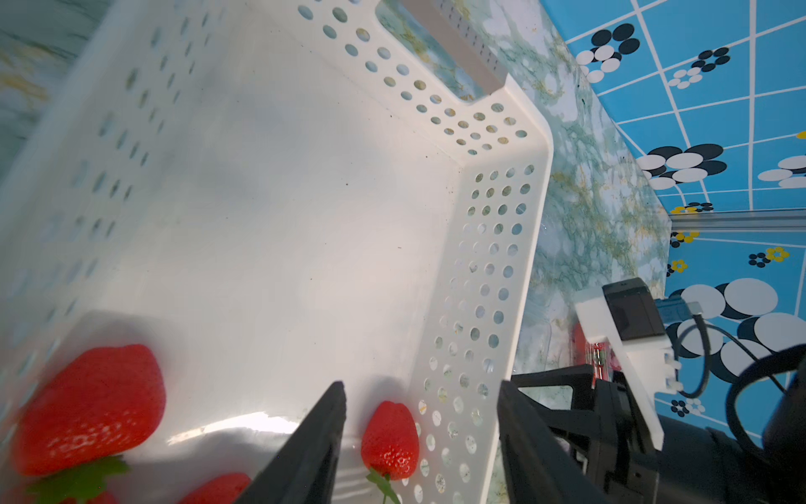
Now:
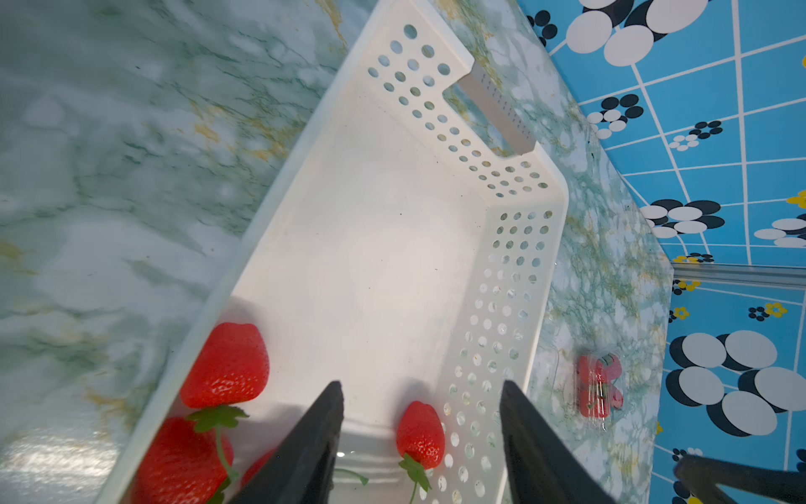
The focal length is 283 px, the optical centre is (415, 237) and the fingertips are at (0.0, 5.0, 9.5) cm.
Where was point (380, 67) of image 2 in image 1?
out of view
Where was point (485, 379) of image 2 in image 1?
[462, 371]
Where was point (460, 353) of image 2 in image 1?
[435, 341]
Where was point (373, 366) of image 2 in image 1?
[327, 370]
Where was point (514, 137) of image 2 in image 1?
[481, 73]
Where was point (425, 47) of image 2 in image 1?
out of view
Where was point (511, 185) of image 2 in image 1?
[484, 137]
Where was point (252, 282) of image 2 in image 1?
[132, 290]
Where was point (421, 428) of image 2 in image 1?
[389, 436]
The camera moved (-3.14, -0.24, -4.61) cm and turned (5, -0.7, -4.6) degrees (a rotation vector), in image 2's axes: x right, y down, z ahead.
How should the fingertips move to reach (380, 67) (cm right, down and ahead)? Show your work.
Match in image 1: out of view, so can't triangulate
Estimated depth ≈ 20.0 cm
Right of the camera ≈ -2.5 cm
Down from the camera ≈ -11.2 cm
Offset = (right, down, depth) - fingertips = (-2.5, -11.2, 20.0) - (0.0, 5.0, 9.5) = (-2.5, -16.2, 10.5) cm
Is that point where the fingertips would close? no
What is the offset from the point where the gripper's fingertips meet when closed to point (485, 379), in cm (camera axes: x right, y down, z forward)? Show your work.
Match in image 1: (462, 371)
Lens distortion: small
With the camera's turn undone = (462, 371) rotated by (-5, 0.7, 4.6) degrees = (455, 407)
Disparity in x = 455 - 485 = -30 px
Pixels from centre = 455 - 415 = 40 px
Depth = (focal length * move right - pixels from centre * move ahead) / disparity = (283 * (-3.14) - 40 * (-4.61)) / (-30) = (-888.62 - (-184.4)) / (-30) = -704.22 / (-30) = 23.5 cm
Right of the camera ≈ 5.8 cm
Down from the camera ≈ 11.1 cm
Offset = (right, down, depth) - fingertips = (5.8, 11.1, 23.5) - (0.0, 5.0, 9.5) = (5.8, 6.1, 14.0) cm
Is that point where the fingertips would close? no
